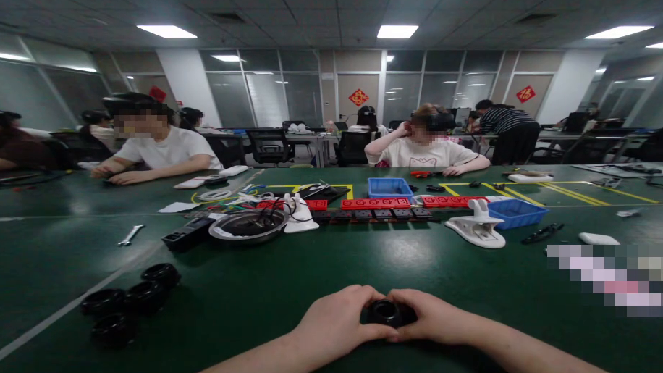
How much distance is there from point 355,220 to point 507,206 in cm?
44.3

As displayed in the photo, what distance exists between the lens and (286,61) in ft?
16.780

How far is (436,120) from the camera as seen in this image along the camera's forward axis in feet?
3.564

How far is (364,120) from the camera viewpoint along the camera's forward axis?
2.379 metres

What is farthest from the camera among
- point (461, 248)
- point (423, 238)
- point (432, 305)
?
point (423, 238)

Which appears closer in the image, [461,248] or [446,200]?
[461,248]

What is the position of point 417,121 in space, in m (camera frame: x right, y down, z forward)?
(0.465, -0.462, 1.189)

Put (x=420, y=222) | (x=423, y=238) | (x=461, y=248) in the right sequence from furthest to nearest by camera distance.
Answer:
(x=420, y=222) > (x=423, y=238) > (x=461, y=248)

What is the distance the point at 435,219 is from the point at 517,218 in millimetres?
192

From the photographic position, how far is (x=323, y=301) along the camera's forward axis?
0.843ft

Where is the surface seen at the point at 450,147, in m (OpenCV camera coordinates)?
(0.673, -0.288, 1.222)

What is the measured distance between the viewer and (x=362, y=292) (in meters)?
0.265

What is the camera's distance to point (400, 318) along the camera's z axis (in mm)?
260

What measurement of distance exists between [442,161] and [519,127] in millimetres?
2555

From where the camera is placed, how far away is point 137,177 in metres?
1.060

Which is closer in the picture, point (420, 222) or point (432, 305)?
point (432, 305)

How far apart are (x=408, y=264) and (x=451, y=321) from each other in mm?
181

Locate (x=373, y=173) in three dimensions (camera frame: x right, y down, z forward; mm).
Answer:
(240, -92, 1237)

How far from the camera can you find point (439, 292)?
34.1 centimetres

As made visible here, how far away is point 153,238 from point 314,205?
0.388 metres

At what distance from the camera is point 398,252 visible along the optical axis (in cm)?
44.9

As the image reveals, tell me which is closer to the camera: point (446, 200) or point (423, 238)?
point (423, 238)

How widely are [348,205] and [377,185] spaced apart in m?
0.250
